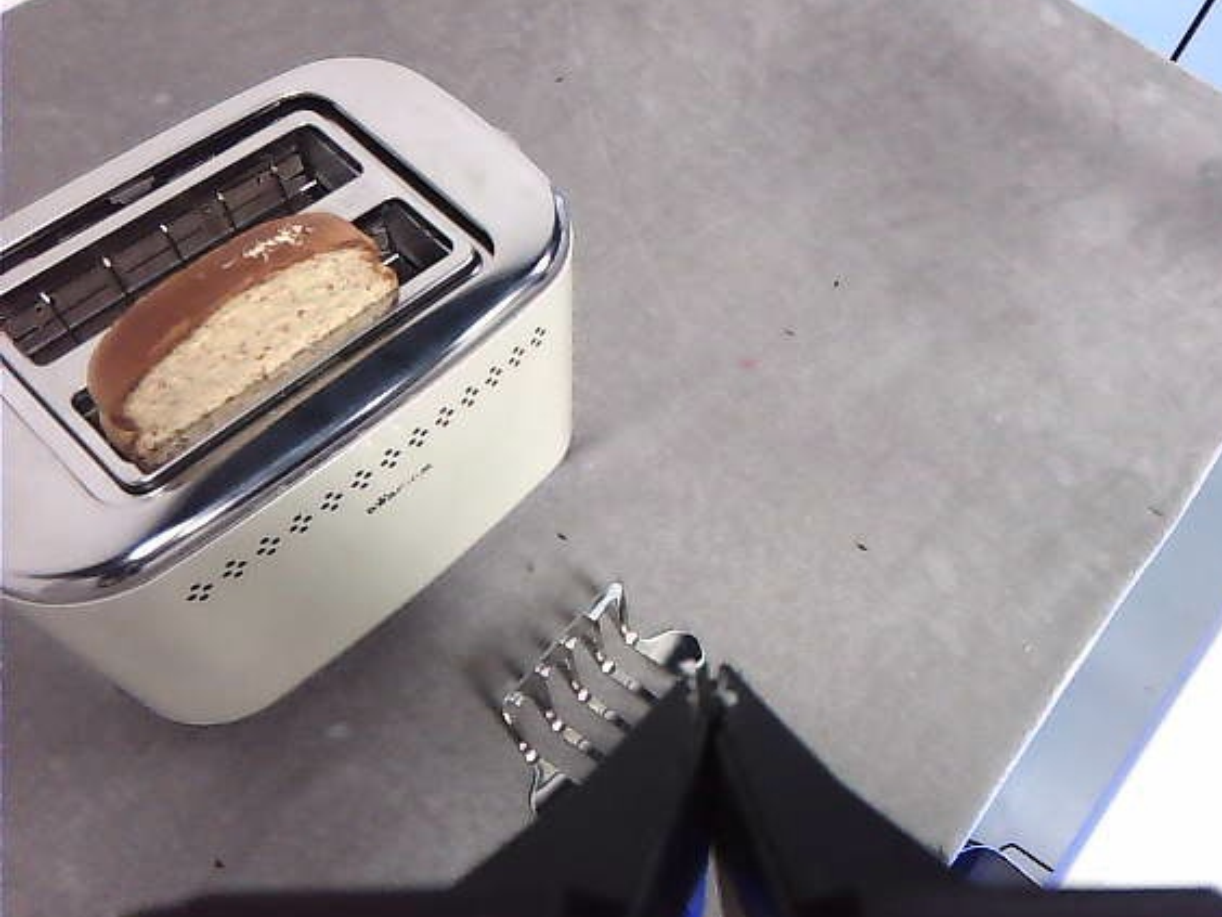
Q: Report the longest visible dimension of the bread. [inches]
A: Around 3.9 inches
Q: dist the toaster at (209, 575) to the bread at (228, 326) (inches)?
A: Around 3.6 inches
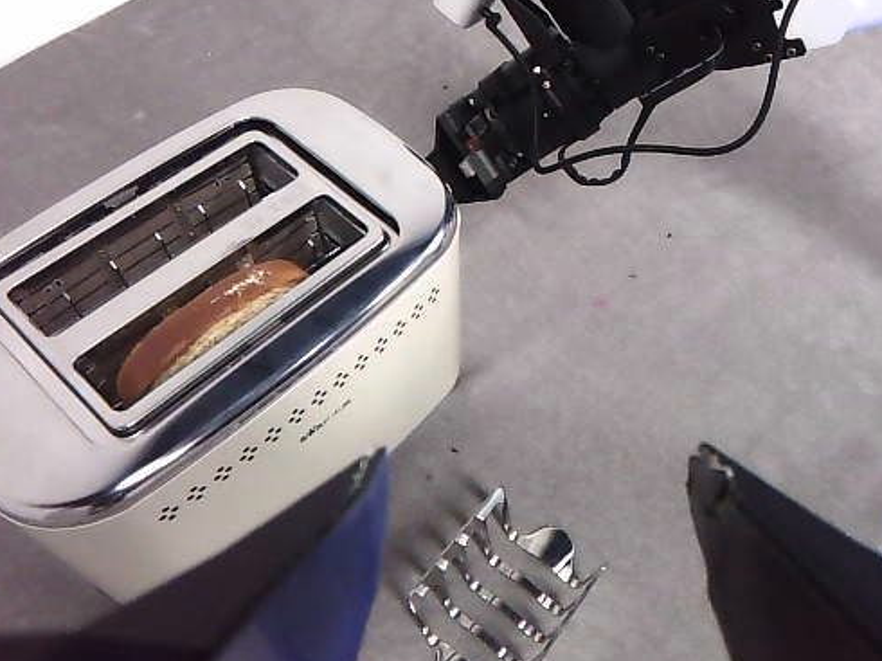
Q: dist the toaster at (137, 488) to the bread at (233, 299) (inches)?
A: Around 3.8 inches
